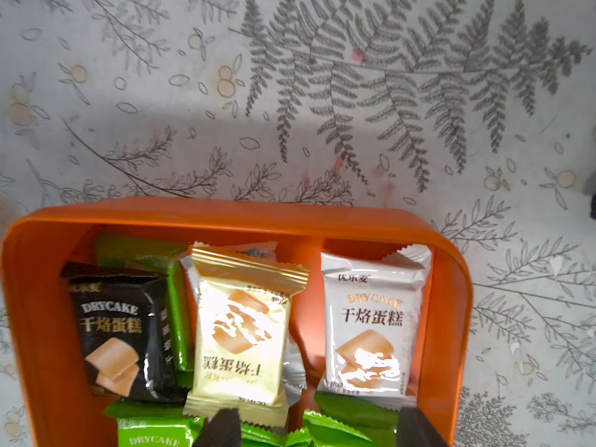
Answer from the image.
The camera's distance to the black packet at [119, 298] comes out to 150 mm.
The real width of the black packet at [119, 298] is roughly 44 mm.
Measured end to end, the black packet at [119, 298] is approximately 66 mm.
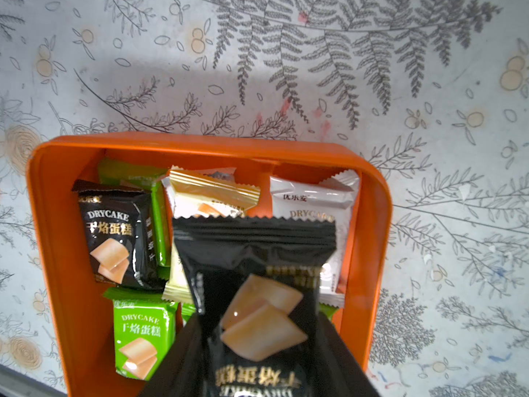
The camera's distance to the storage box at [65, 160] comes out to 145 mm.
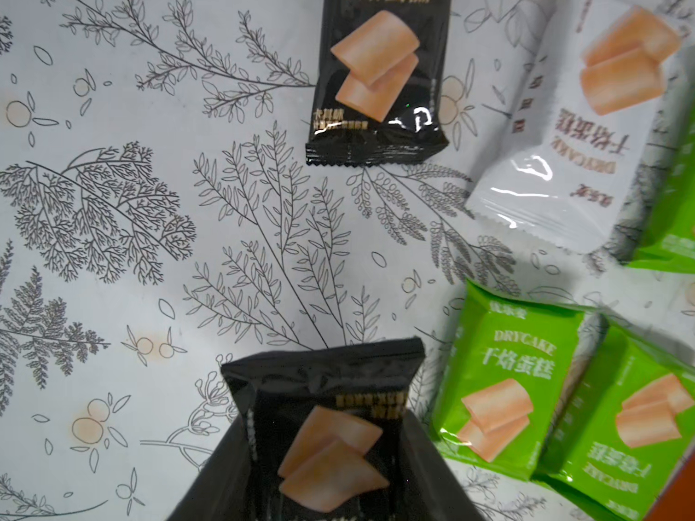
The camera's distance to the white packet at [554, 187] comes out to 116 mm.
